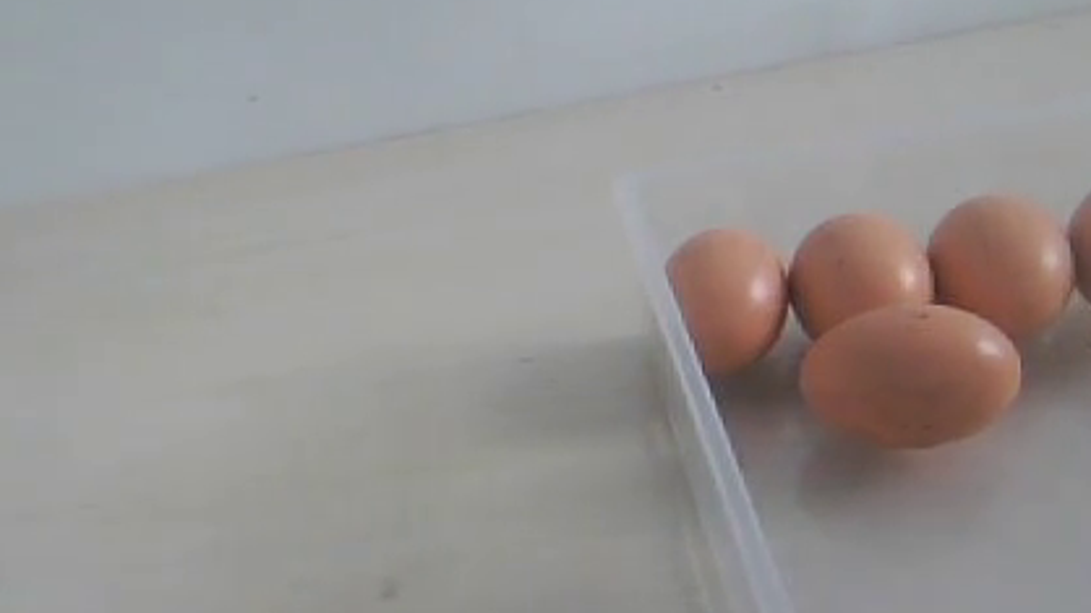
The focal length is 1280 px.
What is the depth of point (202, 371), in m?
0.500
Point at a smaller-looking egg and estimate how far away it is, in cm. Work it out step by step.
Location: (726, 280)
Edge pixels: (708, 229), (758, 358)
Size in the image = √((758 - 708)² + (358 - 229)²) = 138 px
True size ≈ 4.4 cm
Depth = focal length × true size / size in the image = 1280 × 4.4 / 138 = 40.8 cm
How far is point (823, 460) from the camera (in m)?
0.393
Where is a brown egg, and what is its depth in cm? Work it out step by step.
Location: (912, 374)
Edge pixels: (909, 306), (909, 447)
Size in the image = 447 - 306 = 141 px
True size ≈ 4.0 cm
Depth = focal length × true size / size in the image = 1280 × 4.0 / 141 = 36.3 cm
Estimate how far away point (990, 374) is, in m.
0.357
